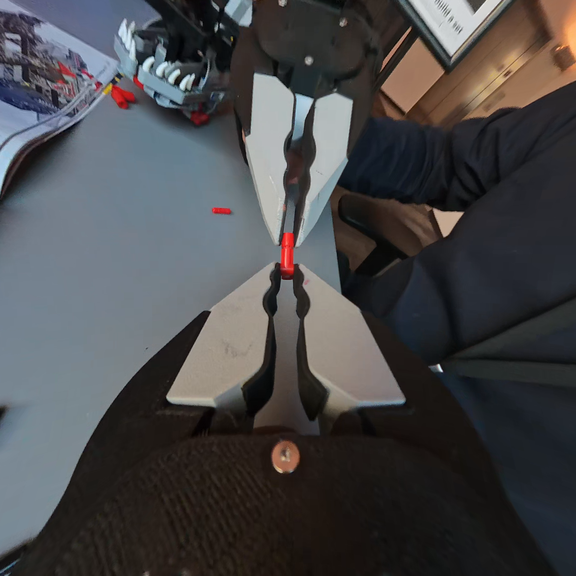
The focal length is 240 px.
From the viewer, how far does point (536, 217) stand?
21.5 cm

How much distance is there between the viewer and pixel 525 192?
0.234m

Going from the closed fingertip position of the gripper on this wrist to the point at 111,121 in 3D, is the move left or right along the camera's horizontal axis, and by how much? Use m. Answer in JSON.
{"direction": "left", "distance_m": 0.137}

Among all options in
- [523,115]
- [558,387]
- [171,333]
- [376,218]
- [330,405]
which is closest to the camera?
[330,405]

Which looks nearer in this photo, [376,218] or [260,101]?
[260,101]

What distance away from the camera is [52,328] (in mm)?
113

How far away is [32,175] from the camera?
5.48 inches

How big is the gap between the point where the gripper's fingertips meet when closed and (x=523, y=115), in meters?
0.352

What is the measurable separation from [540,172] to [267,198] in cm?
27.8

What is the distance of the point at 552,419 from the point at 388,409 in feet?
0.653

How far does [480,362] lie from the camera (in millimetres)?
199

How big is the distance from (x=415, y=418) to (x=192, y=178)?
222 millimetres

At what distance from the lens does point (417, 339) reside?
0.240 metres

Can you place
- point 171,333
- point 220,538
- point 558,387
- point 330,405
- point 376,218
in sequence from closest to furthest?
point 220,538, point 330,405, point 171,333, point 558,387, point 376,218

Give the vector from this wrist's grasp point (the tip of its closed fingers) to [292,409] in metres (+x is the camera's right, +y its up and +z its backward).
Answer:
(0.004, -0.095, -0.006)

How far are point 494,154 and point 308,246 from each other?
0.884 feet

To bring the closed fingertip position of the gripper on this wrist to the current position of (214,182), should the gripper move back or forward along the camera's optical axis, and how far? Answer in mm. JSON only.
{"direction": "forward", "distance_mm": 65}

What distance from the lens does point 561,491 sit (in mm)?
156

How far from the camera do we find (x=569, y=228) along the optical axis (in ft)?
0.635

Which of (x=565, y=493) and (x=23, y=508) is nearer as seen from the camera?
(x=23, y=508)

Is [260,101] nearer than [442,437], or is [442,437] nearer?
[442,437]

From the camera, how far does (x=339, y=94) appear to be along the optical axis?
154mm

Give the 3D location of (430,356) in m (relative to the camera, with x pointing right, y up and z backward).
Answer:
(0.137, -0.066, -0.233)

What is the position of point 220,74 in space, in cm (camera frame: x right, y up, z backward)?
(-6.0, 18.9, -21.4)

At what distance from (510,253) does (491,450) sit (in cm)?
16.6

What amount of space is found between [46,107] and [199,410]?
226mm

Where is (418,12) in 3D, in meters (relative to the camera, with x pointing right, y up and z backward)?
(0.287, 0.608, -0.533)
